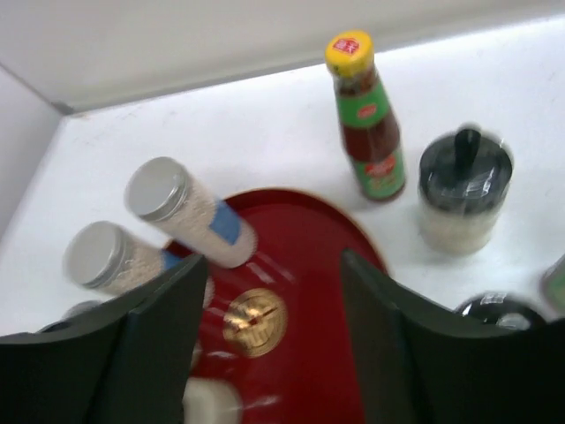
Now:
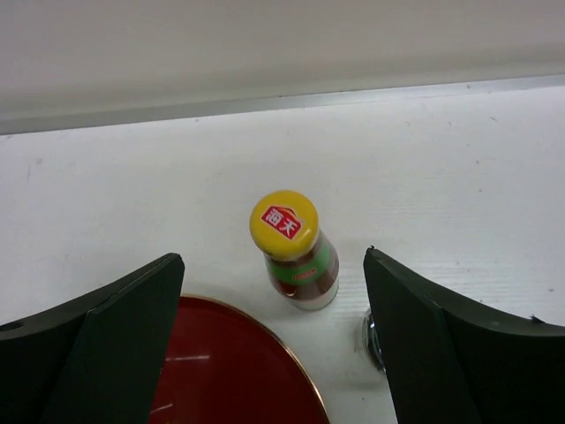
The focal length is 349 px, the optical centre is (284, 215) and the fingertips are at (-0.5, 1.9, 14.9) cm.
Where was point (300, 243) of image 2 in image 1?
[359, 58]
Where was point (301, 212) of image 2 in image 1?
[359, 38]
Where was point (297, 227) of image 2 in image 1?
[356, 46]
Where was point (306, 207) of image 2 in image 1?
[363, 36]
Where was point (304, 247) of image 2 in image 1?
[361, 63]
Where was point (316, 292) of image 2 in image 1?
[380, 154]
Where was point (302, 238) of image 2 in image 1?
[360, 55]
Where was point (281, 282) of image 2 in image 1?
[347, 128]
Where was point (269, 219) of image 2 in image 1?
[338, 46]
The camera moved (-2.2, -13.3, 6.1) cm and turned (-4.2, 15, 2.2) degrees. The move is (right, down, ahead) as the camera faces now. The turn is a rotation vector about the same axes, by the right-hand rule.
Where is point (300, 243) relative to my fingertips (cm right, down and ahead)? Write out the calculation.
Match in image 1: (359, 58)
Lens distortion: small
Corrected for the turn = (359, 58) rotated by (4.2, -15, -2.2) degrees = (261, 28)
Disparity in y = 28 - 243 = -215 px
Pixels from centre = 28 - 215 = -187 px
Depth = (focal length * move down - pixels from centre * move ahead) / disparity = (349 * (-13.3) - (-187) * 6.1) / (-215) = (-4641.7 - (-1140.7)) / (-215) = -3501 / (-215) = 16.3 cm
Right of the camera = (x - centre x) * depth / focal length = (300 - 284) * 16.3 / 349 = 0.7 cm
Down from the camera = (y - centre y) * depth / focal length = (243 - 215) * 16.3 / 349 = 1.3 cm
From the fingertips = (right, down, depth) - fingertips = (0.7, 1.3, 16.3) - (-0.5, 1.9, 14.9) = (1.2, -0.6, 1.4) cm
Between the fingers? maybe
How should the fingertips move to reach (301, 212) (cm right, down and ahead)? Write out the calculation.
Match in image 1: (359, 38)
Lens distortion: small
Corrected for the turn = (359, 38) rotated by (4.2, -15, -2.2) degrees = (260, 7)
Disparity in y = 7 - 212 = -205 px
Pixels from centre = 7 - 215 = -208 px
Depth = (focal length * move down - pixels from centre * move ahead) / disparity = (349 * (-13.3) - (-208) * 6.1) / (-205) = (-4641.7 - (-1268.8)) / (-205) = -3372.9 / (-205) = 16.5 cm
Right of the camera = (x - centre x) * depth / focal length = (301 - 284) * 16.5 / 349 = 0.8 cm
Down from the camera = (y - centre y) * depth / focal length = (212 - 215) * 16.5 / 349 = -0.1 cm
From the fingertips = (right, down, depth) - fingertips = (0.8, -0.1, 16.5) - (-0.5, 1.9, 14.9) = (1.3, -2.0, 1.6) cm
Between the fingers? no
